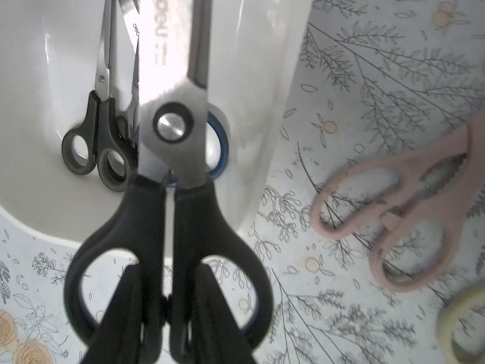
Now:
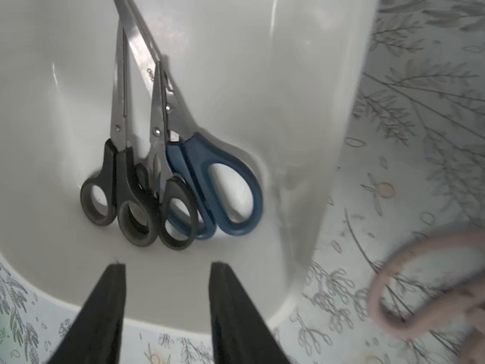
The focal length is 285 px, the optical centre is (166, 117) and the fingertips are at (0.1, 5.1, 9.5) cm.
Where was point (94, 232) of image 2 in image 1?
[73, 181]
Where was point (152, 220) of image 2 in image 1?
[129, 166]
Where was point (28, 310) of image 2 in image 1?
out of view
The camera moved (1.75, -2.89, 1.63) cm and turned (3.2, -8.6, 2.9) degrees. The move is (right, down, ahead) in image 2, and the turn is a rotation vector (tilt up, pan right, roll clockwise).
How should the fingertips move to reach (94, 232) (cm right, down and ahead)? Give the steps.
In image 1: (73, 181)
Lens distortion: small, but non-square pixels can throw off triangulation
Depth ≈ 20.3 cm
Right of the camera ≈ -5.1 cm
Down from the camera ≈ 7.6 cm
From the fingertips = (right, down, depth) - fingertips = (-5.1, 7.6, 20.3) - (0.1, 5.1, 9.5) = (-5.2, 2.5, 10.8) cm
Between the fingers? no
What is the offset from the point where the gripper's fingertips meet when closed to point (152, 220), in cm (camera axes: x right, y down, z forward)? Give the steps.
In image 1: (129, 166)
Lens distortion: small, but non-square pixels can throw off triangulation
Depth ≈ 18.4 cm
Right of the camera ≈ -0.9 cm
Down from the camera ≈ 6.2 cm
From the fingertips = (right, down, depth) - fingertips = (-0.9, 6.2, 18.4) - (0.1, 5.1, 9.5) = (-1.0, 1.1, 8.9) cm
Between the fingers? no
